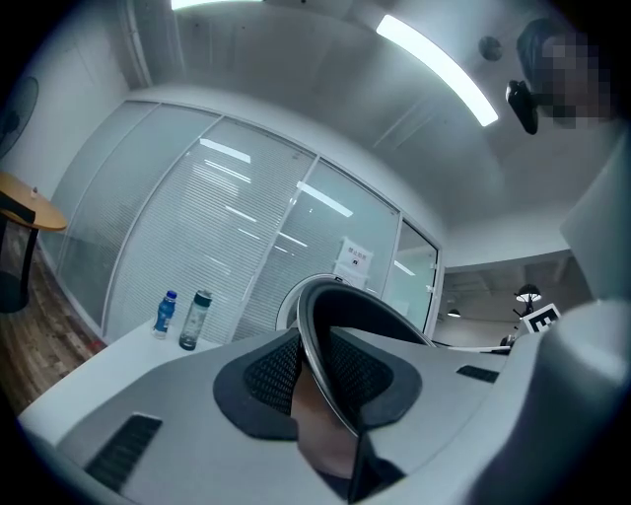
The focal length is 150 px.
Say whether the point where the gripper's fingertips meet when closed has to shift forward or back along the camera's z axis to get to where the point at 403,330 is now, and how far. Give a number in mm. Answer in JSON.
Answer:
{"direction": "forward", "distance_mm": 68}

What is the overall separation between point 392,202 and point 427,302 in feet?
4.412

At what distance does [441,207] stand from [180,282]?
3209 millimetres

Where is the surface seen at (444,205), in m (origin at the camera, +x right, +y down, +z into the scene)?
(2.090, -0.787, 1.896)

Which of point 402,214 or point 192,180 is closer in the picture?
point 192,180

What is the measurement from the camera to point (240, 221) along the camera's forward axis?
3.261ft

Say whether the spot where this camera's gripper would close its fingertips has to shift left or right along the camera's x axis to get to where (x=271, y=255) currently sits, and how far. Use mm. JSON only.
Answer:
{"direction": "left", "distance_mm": 311}

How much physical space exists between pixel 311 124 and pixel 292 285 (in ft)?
5.559

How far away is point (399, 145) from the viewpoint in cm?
148.7

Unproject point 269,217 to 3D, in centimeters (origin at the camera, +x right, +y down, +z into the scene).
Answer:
(-33.2, -27.6, 107.0)

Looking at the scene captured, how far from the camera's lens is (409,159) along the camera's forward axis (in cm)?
167.7

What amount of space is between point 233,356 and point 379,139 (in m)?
2.157

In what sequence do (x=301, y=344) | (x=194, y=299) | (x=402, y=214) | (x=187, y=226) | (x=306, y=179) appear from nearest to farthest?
1. (x=301, y=344)
2. (x=194, y=299)
3. (x=187, y=226)
4. (x=306, y=179)
5. (x=402, y=214)

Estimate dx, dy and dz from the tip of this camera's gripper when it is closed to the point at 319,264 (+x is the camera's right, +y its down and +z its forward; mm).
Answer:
(36, 27, 1038)

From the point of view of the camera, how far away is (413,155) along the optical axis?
1629 mm

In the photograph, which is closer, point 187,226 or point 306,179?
point 187,226

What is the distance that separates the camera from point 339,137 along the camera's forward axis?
1.447 meters

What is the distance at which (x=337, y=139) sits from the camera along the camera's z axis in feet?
4.697

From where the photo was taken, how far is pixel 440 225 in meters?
1.837

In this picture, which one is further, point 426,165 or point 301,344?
point 426,165

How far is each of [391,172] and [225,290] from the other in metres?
2.172

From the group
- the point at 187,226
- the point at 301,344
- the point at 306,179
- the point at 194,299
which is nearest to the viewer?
the point at 301,344

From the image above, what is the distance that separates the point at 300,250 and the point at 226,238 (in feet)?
1.762

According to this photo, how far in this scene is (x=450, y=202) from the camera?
184.4 centimetres

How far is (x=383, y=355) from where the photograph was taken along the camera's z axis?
0.211 ft

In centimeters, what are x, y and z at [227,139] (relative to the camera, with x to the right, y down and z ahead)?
(-78.4, -103.8, 103.6)

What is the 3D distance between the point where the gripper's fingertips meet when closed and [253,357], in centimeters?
5.9
